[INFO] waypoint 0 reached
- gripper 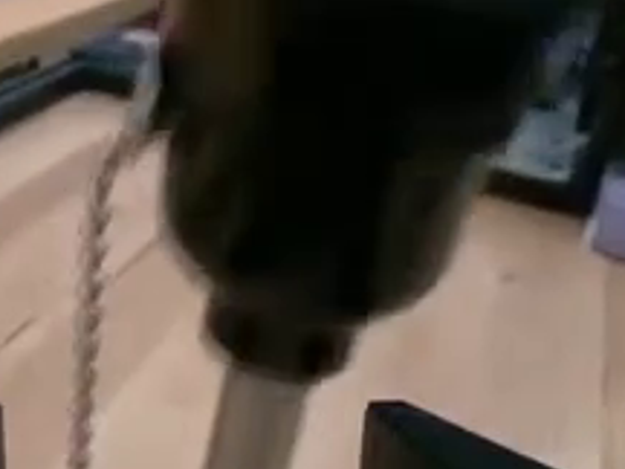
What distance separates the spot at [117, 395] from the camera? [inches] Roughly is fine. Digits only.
15
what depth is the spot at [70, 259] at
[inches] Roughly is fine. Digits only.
18
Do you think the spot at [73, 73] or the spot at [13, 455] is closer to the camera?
spot at [13, 455]
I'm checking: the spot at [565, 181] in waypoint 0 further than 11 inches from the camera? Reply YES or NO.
YES
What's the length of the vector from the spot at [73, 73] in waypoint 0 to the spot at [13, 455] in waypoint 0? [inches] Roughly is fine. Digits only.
17
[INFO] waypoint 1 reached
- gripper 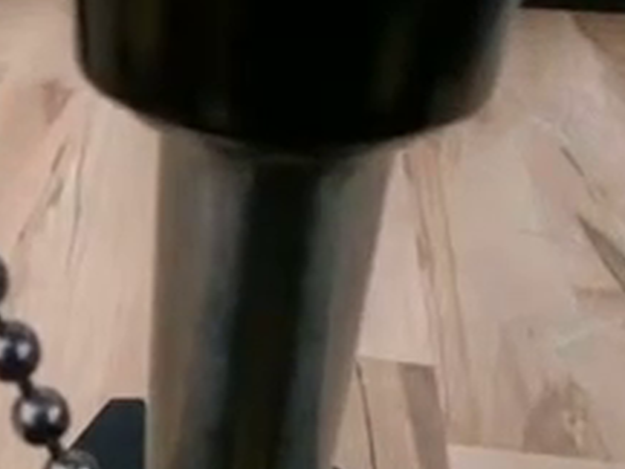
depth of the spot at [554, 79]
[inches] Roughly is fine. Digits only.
18
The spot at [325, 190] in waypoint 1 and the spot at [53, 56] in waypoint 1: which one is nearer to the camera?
spot at [325, 190] in waypoint 1
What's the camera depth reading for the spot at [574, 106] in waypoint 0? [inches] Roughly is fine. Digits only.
26
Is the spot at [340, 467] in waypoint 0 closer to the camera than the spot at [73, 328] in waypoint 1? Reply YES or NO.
NO
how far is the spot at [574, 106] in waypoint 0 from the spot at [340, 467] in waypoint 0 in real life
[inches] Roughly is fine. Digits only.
14
